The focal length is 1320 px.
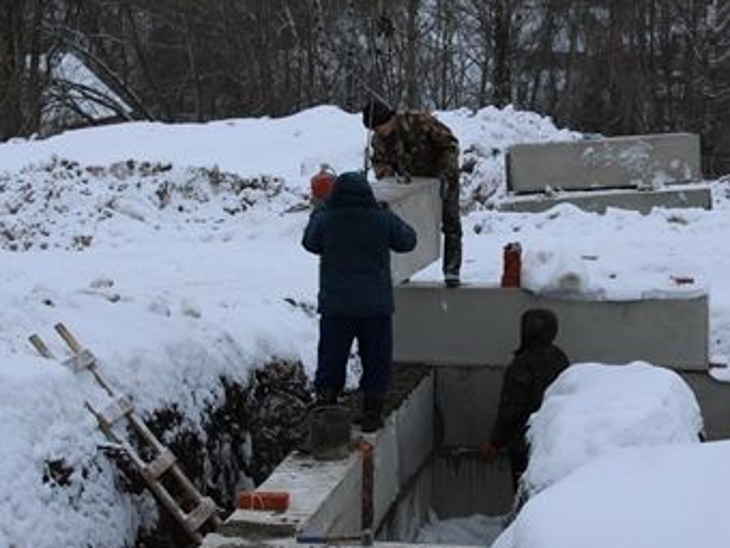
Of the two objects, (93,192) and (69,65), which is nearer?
(93,192)

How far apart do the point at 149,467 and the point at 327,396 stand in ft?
4.37

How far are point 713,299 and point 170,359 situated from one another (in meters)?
4.57

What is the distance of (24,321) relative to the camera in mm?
7053

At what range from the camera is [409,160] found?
29.6 ft

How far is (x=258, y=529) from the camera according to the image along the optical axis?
5682mm

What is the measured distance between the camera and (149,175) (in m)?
16.9

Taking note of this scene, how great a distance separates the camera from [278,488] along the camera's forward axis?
6266 mm

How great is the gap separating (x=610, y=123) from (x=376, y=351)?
1171 inches

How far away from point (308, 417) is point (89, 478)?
4.36 feet

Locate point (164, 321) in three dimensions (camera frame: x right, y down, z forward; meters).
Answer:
(-1.18, 0.28, 7.78)

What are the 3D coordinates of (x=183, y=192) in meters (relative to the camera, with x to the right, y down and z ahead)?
(-2.24, -1.01, 16.37)

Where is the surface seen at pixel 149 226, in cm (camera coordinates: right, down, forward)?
(-246, -54, 1516)

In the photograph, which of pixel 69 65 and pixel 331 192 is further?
pixel 69 65

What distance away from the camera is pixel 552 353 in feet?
26.2

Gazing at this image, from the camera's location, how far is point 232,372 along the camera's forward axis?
7.82m

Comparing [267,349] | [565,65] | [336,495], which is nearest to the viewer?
[336,495]

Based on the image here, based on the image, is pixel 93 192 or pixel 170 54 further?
pixel 170 54

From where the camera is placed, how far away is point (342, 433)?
688cm

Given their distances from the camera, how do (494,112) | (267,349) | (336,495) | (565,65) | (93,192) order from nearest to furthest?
(336,495), (267,349), (93,192), (494,112), (565,65)

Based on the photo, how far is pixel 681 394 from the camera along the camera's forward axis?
21.5ft

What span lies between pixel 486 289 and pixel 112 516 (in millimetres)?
3527

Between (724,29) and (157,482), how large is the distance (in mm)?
29630
